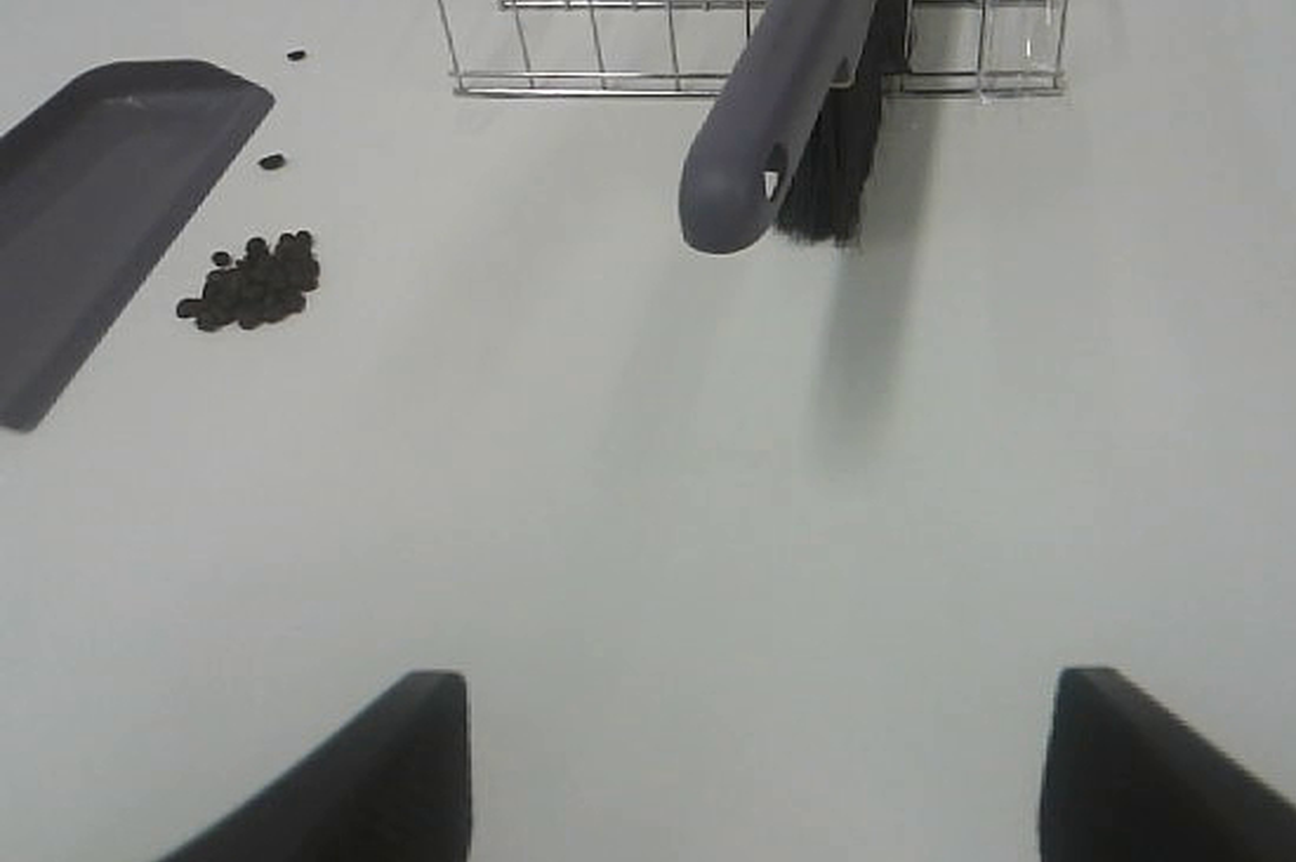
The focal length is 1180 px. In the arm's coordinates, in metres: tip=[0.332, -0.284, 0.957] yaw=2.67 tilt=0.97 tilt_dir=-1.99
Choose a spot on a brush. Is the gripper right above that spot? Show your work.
Brush: pixel (802, 76)
Spot straight below the gripper: below the picture
Offset right in the picture ~ 0.012 m
Offset up in the picture ~ 0.256 m
Picture right, in the arm's axes = (cos(yaw), sin(yaw)) = (cos(2.67), sin(2.67)) = (-0.891, 0.454)
Picture up, in the arm's axes = (-sin(yaw), cos(yaw)) = (-0.454, -0.891)
Move = offset right * picture right + offset up * picture up = 0.012 * (-0.891, 0.454) + 0.256 * (-0.454, -0.891) = (-0.127, -0.223) m
Target = tip + move = (0.332, -0.284) + (-0.127, -0.223) = (0.205, -0.507) m
Length of the move = sqrt((-0.127)**2 + (-0.223)**2) = 0.257 m
Lined up (within 0.02 m)? 0.257 >= 0.02, so no
